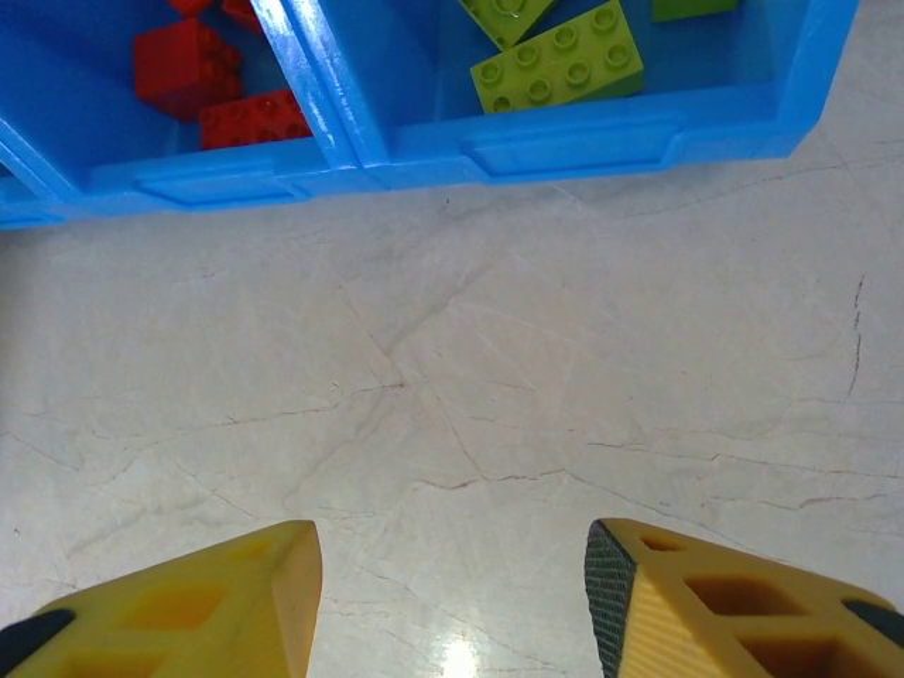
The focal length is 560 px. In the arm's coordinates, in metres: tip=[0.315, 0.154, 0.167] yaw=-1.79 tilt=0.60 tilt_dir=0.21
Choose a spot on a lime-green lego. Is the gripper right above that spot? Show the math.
Lime-green lego: pixel (582, 60)
Where the gripper would land: (551, 449)
Gap right in the picture ≈ 0.021 m
Gap up in the picture ≈ 0.156 m
Picture right, in the arm's axes = (cos(yaw), sin(yaw)) = (cos(-1.79), sin(-1.79)) = (-0.217, -0.976)
Picture up, in the arm's axes = (-sin(yaw), cos(yaw)) = (0.976, -0.217)
Move = gap right × picture right + gap up × picture up = 0.021 × (-0.217, -0.976) + 0.156 × (0.976, -0.217) = (0.148, -0.054) m
New position = tip + move = (0.315, 0.154) + (0.148, -0.054) = (0.463, 0.100) m
Distance to move = √(0.148² + (-0.054)²) = 0.158 m
Lined up (within 0.02 m)? 0.158 ≥ 0.02, so no
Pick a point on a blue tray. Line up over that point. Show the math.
Blue tray: pixel (377, 69)
Where the gripper would land: (551, 449)
Gap right in the picture ≈ -0.050 m
Gap up in the picture ≈ 0.143 m
Picture right, in the arm's axes = (cos(yaw), sin(yaw)) = (cos(-1.79), sin(-1.79)) = (-0.217, -0.976)
Picture up, in the arm's axes = (-sin(yaw), cos(yaw)) = (0.976, -0.217)
Move = gap right × picture right + gap up × picture up = -0.050 × (-0.217, -0.976) + 0.143 × (0.976, -0.217) = (0.150, 0.018) m
New position = tip + move = (0.315, 0.154) + (0.150, 0.018) = (0.465, 0.172) m
Distance to move = √(0.150² + 0.018²) = 0.151 m
Lined up before the move (within 0.02 m)? 0.151 ≥ 0.02, so no
